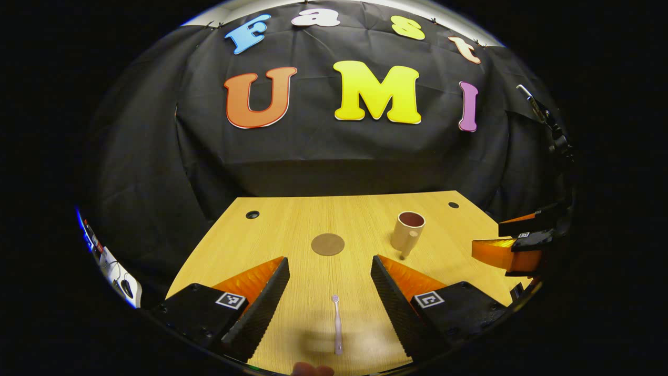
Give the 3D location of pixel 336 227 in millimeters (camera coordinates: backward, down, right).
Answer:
(-445, 122, 6)

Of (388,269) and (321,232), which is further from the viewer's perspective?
(321,232)

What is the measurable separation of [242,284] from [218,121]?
68.3 centimetres

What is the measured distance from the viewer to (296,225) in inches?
17.80

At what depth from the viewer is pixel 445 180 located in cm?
64.6

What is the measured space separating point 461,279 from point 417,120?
1.961 ft

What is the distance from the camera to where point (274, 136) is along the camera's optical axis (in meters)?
0.54

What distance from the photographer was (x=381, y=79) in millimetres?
472

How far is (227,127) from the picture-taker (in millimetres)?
512

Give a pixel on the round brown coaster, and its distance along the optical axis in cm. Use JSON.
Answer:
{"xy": [327, 244], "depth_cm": 37.8}

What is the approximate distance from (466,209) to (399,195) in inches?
11.13

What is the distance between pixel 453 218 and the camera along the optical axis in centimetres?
44.0

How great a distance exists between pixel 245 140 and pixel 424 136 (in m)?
0.68

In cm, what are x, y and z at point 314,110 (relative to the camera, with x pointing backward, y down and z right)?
(-51.9, -30.1, -6.5)

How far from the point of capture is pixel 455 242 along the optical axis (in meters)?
0.34

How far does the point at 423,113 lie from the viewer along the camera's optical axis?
0.52m

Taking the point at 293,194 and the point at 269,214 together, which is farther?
the point at 293,194

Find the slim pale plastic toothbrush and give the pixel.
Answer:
(338, 324)

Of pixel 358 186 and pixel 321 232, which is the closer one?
pixel 321 232
